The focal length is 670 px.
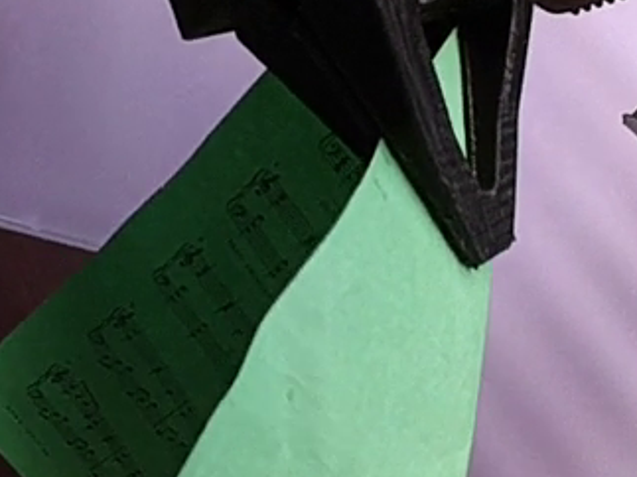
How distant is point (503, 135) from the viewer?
0.506ft

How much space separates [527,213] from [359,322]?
70.4 cm

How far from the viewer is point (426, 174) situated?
140 millimetres

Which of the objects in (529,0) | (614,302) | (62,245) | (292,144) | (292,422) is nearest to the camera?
(292,422)

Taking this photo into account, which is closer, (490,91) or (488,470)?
(490,91)

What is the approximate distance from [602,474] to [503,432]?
131mm

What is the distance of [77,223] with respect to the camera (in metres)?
0.80

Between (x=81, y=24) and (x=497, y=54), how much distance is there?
496 mm

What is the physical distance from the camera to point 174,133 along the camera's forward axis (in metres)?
0.77

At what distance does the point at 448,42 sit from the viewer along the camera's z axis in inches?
6.15

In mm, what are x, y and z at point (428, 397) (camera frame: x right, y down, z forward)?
(25, 35, 145)

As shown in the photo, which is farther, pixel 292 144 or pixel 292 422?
pixel 292 144

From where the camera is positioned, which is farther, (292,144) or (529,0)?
(292,144)

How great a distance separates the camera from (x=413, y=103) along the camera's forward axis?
0.13 meters

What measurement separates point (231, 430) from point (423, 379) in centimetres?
4.8

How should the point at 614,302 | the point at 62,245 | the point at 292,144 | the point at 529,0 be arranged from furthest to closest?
1. the point at 614,302
2. the point at 62,245
3. the point at 292,144
4. the point at 529,0

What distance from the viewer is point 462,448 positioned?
151 millimetres

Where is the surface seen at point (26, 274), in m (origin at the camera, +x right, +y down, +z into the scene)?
(-0.273, 0.035, 0.586)

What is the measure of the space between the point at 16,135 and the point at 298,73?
1.804ft

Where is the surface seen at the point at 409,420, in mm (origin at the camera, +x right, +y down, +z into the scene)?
(20, 39, 141)

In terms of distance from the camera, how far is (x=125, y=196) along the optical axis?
81.2 centimetres

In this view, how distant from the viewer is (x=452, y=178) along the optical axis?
141 millimetres

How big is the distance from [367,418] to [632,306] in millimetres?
698
